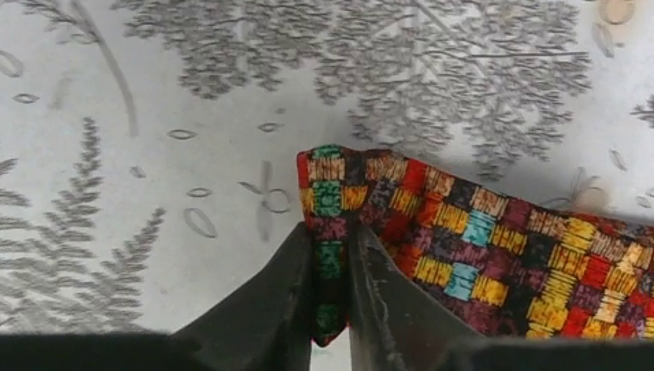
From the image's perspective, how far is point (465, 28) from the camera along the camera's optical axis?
146 millimetres

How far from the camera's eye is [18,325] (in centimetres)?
15.6

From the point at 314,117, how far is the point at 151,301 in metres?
0.065

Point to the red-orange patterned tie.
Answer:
(571, 267)

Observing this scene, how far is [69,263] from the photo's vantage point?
15.3cm

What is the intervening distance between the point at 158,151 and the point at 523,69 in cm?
9.5

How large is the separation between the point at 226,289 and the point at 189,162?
0.036 meters

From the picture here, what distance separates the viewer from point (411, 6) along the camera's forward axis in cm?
14.3

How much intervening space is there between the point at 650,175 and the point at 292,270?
0.112 m

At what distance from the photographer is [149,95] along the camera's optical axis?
0.143m

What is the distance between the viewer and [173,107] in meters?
0.144

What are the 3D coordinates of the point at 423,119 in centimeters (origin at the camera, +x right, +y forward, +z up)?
(2.5, 15.2, 1.7)

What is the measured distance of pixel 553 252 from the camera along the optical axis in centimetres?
15.8

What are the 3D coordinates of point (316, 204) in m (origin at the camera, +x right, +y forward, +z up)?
(-0.002, 0.136, -0.004)

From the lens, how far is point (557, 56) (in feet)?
0.494
